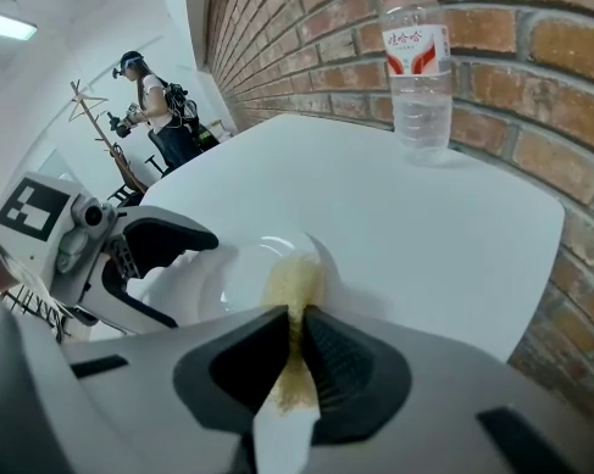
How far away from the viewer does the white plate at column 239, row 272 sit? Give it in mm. ~180 millimetres
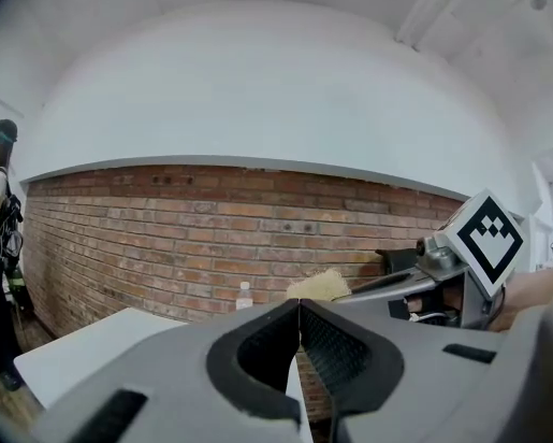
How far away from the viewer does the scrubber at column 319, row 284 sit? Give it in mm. ~162 millimetres
